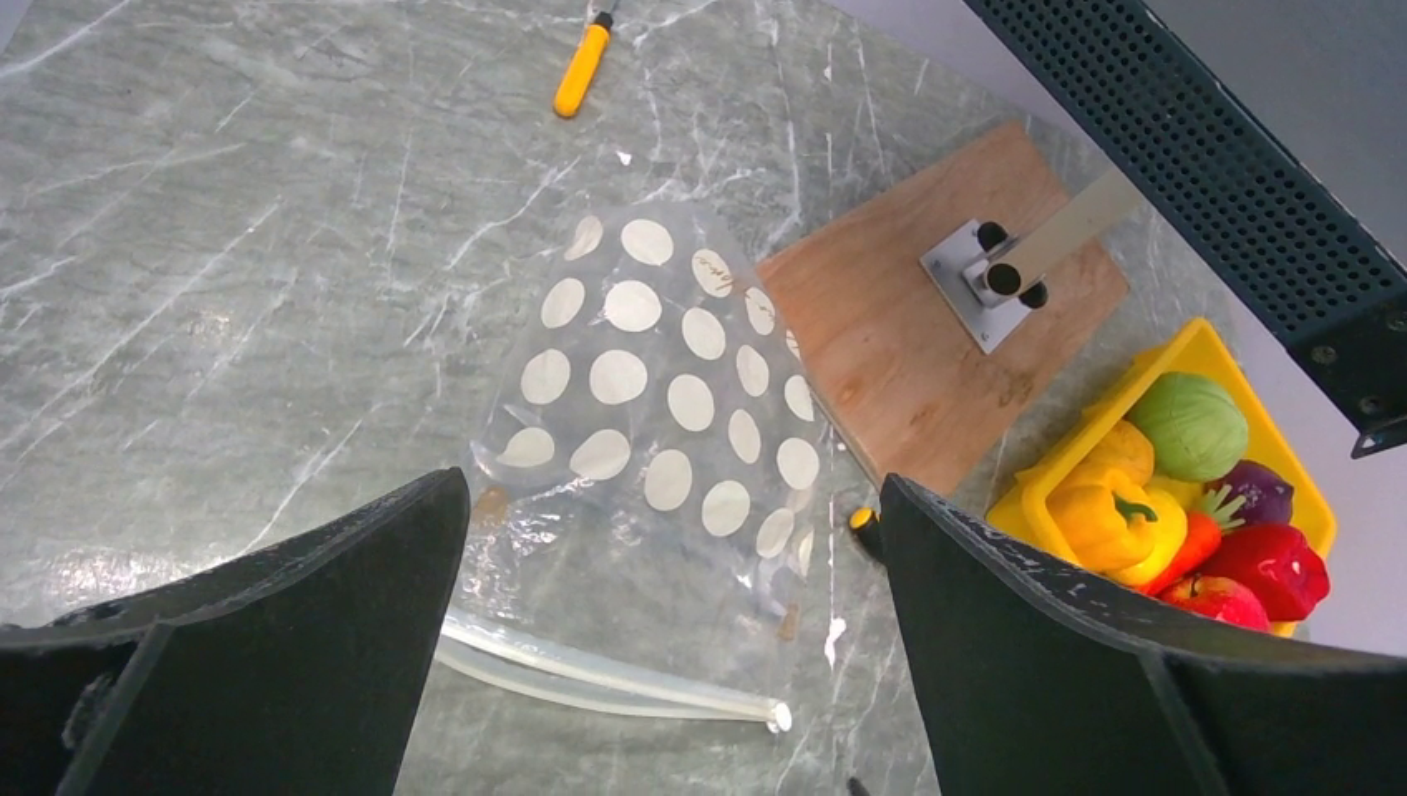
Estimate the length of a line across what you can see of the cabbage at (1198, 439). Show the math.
Physical size: about 9.7 cm
Opposite edges: (1158, 379), (1222, 474)
Size in the image = sqrt((1222 - 1158)^2 + (474 - 379)^2) = 115 px
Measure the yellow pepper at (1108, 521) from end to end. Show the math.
Physical size: about 7.7 cm
Opposite edges: (1075, 467), (1134, 563)
Size in the image = sqrt((1134 - 1075)^2 + (563 - 467)^2) = 113 px
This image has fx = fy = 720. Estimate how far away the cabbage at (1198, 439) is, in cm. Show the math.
Depth = focal length * physical size / size in the image = 720 * 9.7 / 115 = 60.7 cm
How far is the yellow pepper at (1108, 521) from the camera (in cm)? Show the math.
Depth = focal length * physical size / size in the image = 720 * 7.7 / 113 = 49.1 cm
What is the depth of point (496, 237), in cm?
44.5
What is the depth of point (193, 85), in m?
0.389
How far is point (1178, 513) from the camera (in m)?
0.591
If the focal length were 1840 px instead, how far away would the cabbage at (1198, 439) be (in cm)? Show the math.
Depth = focal length * physical size / size in the image = 1840 * 9.7 / 115 = 155.2 cm
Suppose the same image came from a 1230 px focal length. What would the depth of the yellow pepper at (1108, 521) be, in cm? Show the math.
Depth = focal length * physical size / size in the image = 1230 * 7.7 / 113 = 83.8 cm
